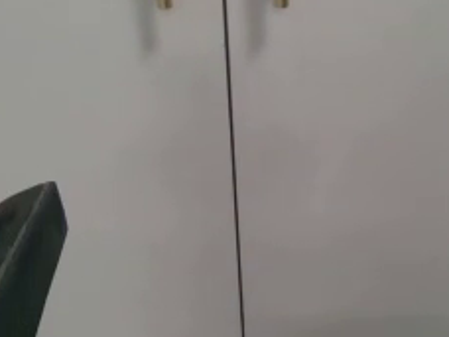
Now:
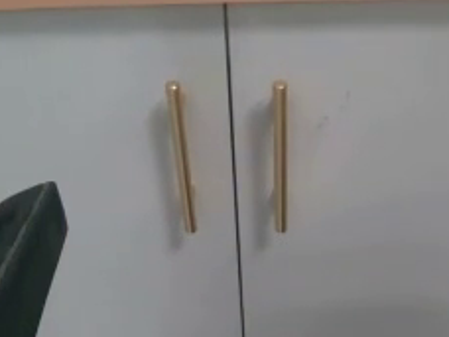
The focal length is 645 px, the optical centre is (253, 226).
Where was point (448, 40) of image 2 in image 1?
out of view
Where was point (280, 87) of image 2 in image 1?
out of view
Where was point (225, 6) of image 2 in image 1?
out of view
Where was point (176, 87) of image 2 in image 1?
out of view
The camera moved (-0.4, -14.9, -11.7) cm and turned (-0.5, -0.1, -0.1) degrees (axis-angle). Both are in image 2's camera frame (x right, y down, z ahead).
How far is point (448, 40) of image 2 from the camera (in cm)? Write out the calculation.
Same point in image 1: out of view, so can't triangulate
Estimated depth ≈ 45.0 cm
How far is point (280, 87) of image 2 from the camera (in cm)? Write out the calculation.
Same point in image 1: out of view, so can't triangulate
Estimated depth ≈ 44.3 cm
